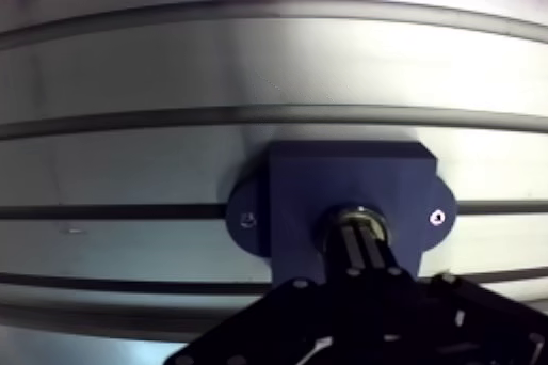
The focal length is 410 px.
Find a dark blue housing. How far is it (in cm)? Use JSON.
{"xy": [302, 186], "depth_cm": 17.8}
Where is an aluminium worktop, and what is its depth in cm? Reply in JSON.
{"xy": [100, 160], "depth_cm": 19.5}
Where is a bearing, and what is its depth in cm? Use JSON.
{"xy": [360, 213], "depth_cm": 17.8}
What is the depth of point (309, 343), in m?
0.133
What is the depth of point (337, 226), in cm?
17.7
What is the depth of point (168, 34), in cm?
16.9
